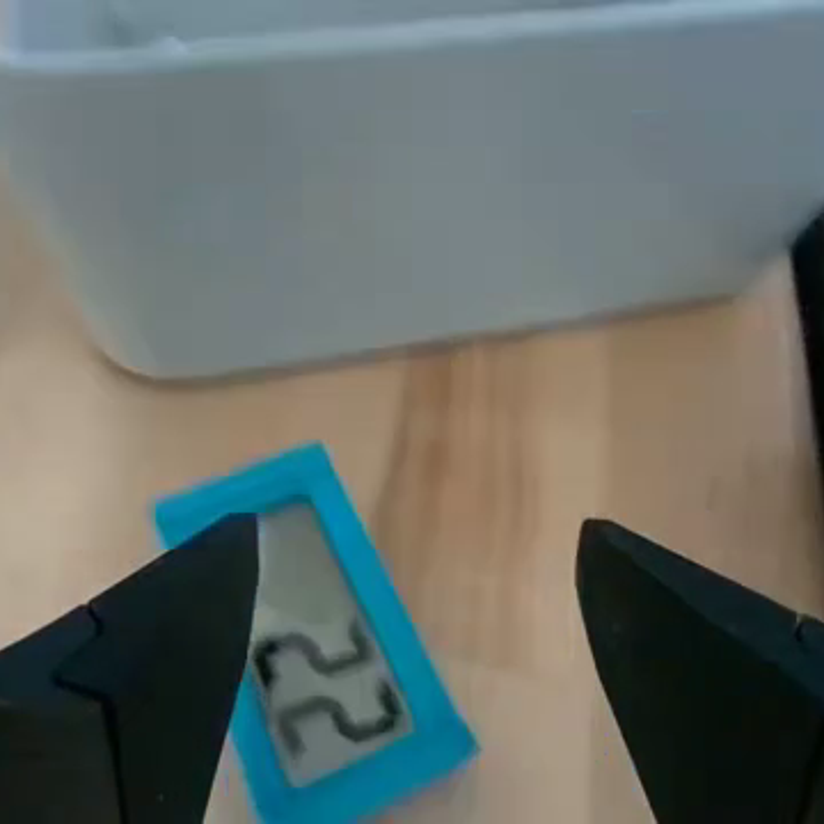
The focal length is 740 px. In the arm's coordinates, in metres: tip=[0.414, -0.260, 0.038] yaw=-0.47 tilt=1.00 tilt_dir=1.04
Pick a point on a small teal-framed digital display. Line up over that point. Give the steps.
Small teal-framed digital display: pixel (319, 671)
Spot straight below the gripper: (392, 610)
Offset right in the image ≈ -0.012 m
Offset up in the image ≈ -0.010 m
Image right, in the arm's axes = (cos(yaw), sin(yaw)) = (cos(-0.47), sin(-0.47)) = (0.892, -0.453)
Image up, in the arm's axes = (-sin(yaw), cos(yaw)) = (0.453, 0.892)
Move = offset right × image right + offset up × image up = -0.012 × (0.892, -0.453) + (-0.010) × (0.453, 0.892) = (-0.015, -0.003) m
Goal = tip + move = (0.414, -0.260) + (-0.015, -0.003) = (0.399, -0.263) m
Distance to move = √((-0.015)² + (-0.003)²) = 0.015 m
Already lined up (within 0.02 m)? 0.015 < 0.02, so yes
